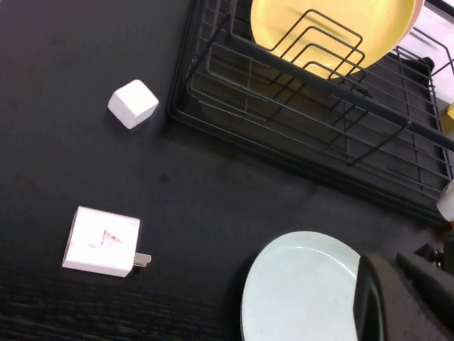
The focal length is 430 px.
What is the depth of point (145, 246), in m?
0.407
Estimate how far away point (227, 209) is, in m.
0.469
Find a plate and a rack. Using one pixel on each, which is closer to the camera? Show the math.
Plate: at (381, 21), depth ≈ 53.8 cm
Rack: at (360, 131), depth ≈ 61.6 cm
Comparison: 53.8 < 61.6
Closer: plate
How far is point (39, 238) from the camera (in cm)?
36.7
